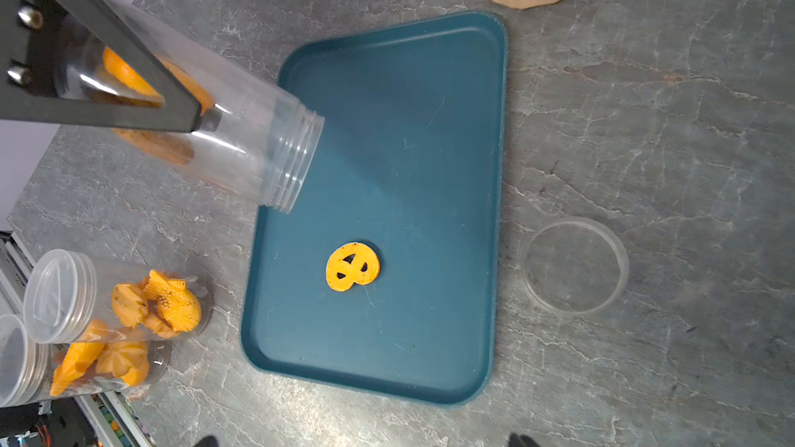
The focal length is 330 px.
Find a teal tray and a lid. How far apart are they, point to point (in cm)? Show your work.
Teal tray: at (406, 88), depth ~ 30.5 cm
Lid: at (574, 264), depth ~ 24.0 cm
Offset in the image plane ~ 18.9 cm
Depth offset = 30.5 - 24.0 = 6.5 cm
Distance = sqrt(offset in the image plane**2 + depth offset**2) = sqrt(18.9**2 + 6.5**2) = 20.0 cm
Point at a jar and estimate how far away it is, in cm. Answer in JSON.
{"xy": [85, 293], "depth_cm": 23.6}
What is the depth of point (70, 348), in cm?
27.1
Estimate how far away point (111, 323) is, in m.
0.264
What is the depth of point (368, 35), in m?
0.318
